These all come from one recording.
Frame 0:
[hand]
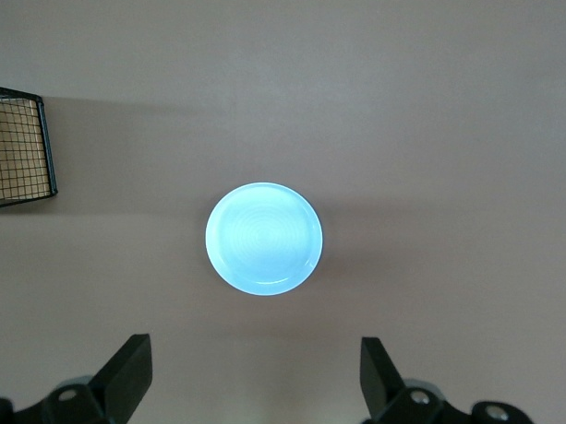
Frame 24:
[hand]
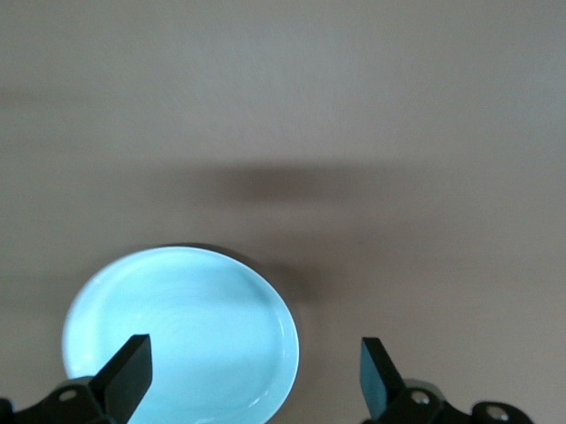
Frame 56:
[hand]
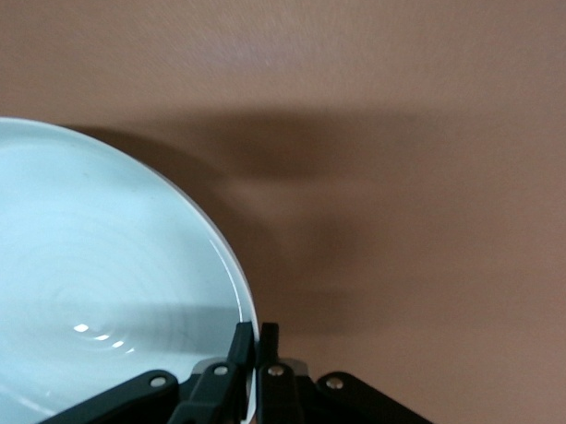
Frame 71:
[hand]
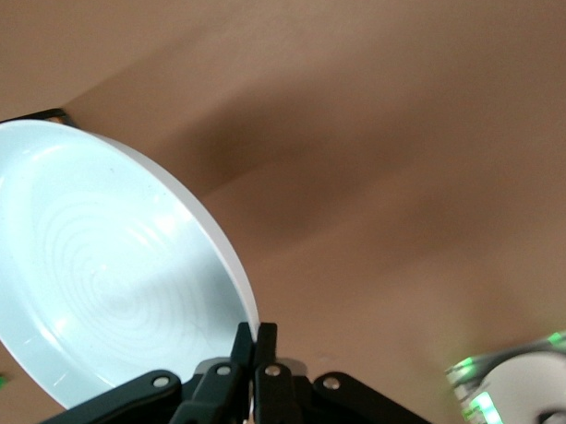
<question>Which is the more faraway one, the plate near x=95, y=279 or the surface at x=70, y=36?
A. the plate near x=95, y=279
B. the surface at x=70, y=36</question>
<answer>B. the surface at x=70, y=36</answer>
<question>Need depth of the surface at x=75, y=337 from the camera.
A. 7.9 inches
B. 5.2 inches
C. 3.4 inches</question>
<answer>A. 7.9 inches</answer>
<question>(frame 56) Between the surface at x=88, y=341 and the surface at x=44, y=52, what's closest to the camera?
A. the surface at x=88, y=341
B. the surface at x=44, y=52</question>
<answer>B. the surface at x=44, y=52</answer>
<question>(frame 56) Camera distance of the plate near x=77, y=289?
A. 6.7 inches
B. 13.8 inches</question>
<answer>A. 6.7 inches</answer>
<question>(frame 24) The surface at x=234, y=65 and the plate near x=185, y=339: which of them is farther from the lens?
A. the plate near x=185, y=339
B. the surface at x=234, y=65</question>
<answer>A. the plate near x=185, y=339</answer>
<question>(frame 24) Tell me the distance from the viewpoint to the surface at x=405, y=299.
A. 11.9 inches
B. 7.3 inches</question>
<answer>A. 11.9 inches</answer>
